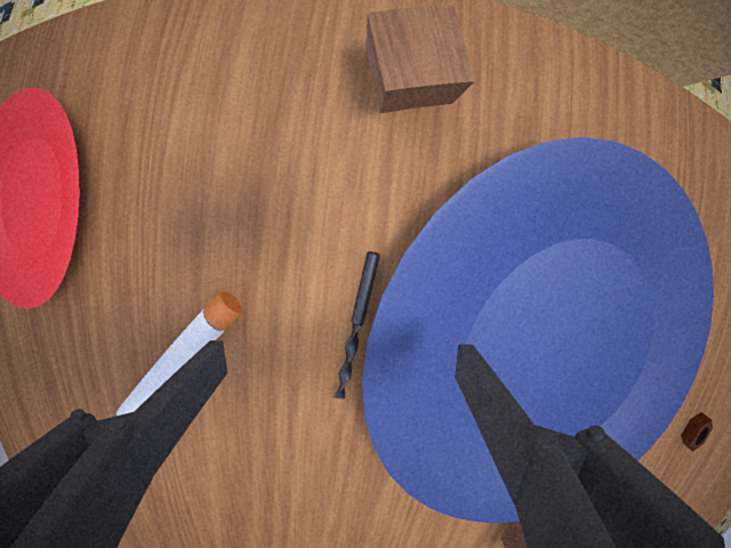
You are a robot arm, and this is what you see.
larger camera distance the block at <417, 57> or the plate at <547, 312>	the plate
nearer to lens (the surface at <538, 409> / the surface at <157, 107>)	the surface at <157, 107>
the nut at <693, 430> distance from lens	8 inches
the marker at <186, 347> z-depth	7 inches
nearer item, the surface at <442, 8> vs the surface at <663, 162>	the surface at <442, 8>
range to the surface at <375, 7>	6 inches
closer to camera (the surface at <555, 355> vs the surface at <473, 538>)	the surface at <555, 355>
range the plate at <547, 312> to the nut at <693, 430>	9 inches
